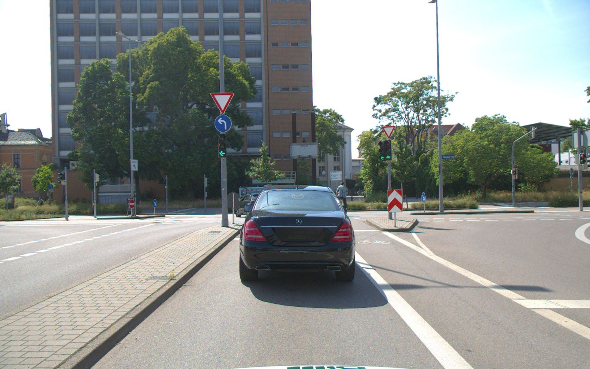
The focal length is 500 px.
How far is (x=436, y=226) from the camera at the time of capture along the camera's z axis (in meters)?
18.4

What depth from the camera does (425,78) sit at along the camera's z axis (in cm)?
7303

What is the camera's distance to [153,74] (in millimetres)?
55661

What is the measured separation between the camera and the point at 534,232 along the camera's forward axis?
52.4 ft

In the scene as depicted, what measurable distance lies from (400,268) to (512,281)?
2035mm

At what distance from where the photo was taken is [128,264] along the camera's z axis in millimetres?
8859

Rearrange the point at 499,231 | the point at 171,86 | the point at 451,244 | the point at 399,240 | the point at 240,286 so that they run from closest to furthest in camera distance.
1. the point at 240,286
2. the point at 451,244
3. the point at 399,240
4. the point at 499,231
5. the point at 171,86

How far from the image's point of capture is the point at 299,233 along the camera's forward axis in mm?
7002

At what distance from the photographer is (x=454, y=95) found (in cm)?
7212

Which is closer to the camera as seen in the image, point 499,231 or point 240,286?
point 240,286

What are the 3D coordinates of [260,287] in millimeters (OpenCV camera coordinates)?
(-558, 1435, 7019)

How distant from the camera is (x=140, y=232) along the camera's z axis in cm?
1795

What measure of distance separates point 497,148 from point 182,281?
1711 inches

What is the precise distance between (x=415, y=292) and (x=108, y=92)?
52.5 meters

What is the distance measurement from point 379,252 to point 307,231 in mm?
4915

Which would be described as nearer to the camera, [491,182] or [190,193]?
[491,182]

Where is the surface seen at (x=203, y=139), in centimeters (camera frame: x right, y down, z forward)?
(-1318, -551, 6822)

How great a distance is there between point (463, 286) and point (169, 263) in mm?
5037

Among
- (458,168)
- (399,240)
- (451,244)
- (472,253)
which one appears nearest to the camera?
(472,253)

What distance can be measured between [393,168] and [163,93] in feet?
87.0

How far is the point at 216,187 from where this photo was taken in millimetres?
63749

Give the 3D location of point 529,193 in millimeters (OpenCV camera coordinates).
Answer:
(22913, 1124, 49463)

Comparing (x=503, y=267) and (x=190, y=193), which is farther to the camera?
(x=190, y=193)
